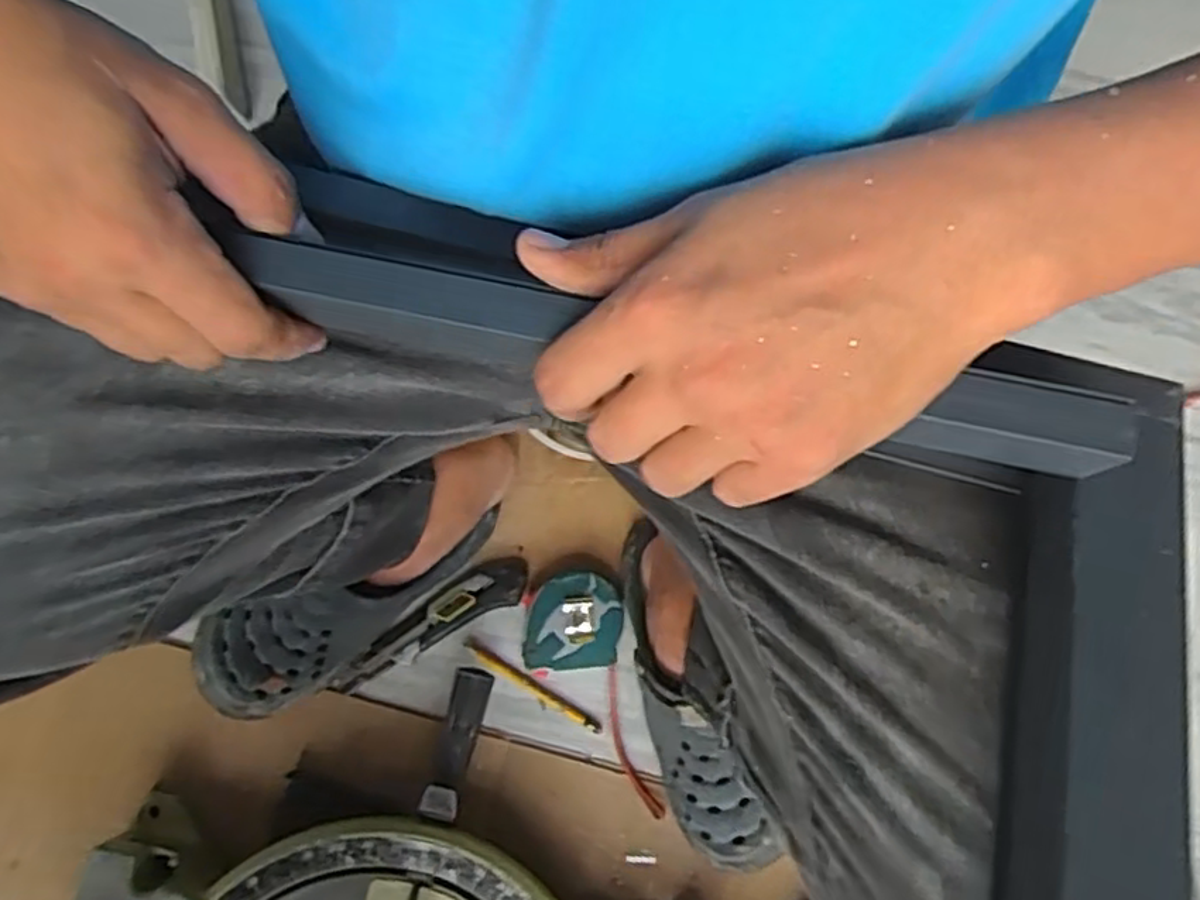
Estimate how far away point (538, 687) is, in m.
0.703
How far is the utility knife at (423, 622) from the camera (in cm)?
71.7
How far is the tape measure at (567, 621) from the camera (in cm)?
70.6
